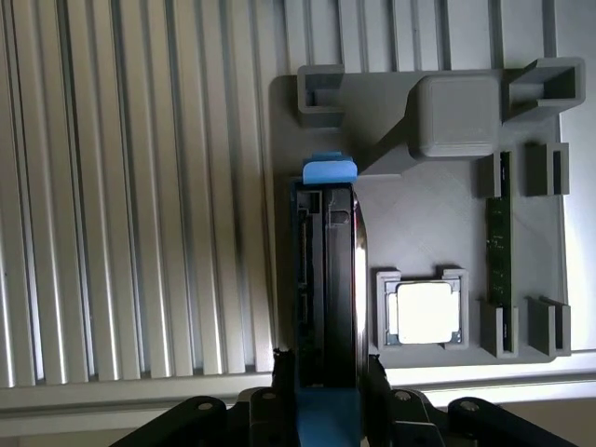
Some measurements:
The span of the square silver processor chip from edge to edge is 50 mm.
